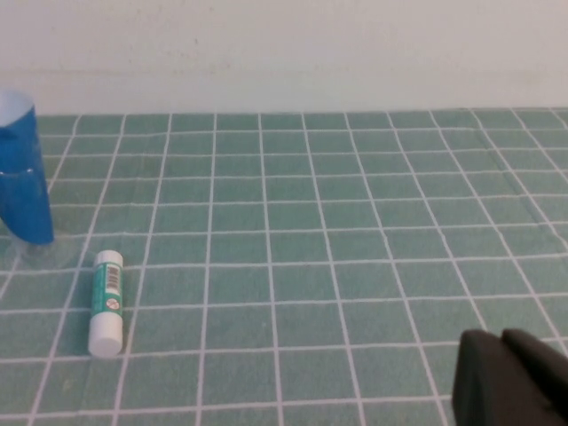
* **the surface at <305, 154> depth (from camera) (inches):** 21
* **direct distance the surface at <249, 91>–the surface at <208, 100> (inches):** 2
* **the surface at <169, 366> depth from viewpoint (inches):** 13
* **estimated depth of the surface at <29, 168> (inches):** 14
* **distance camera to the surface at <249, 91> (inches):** 23
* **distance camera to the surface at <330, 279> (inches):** 16
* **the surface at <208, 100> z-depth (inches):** 23
